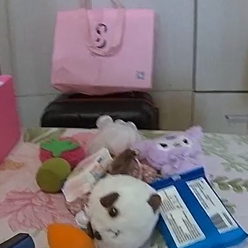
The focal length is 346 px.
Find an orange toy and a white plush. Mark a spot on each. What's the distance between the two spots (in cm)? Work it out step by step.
Orange toy: at (72, 247), depth: about 30.2 cm
White plush: at (123, 205), depth: about 30.0 cm
Difference across the image: about 6.1 cm
Depth difference = 30.2 - 30.0 = 0.2 cm
Distance = sqrt(difference across the image^2 + depth difference^2) = sqrt(6.1^2 + 0.2^2) = 6.1 cm
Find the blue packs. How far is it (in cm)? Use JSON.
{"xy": [197, 217], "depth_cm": 35.4}
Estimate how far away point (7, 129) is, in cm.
50.8
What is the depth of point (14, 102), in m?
0.530
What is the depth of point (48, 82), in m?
1.186
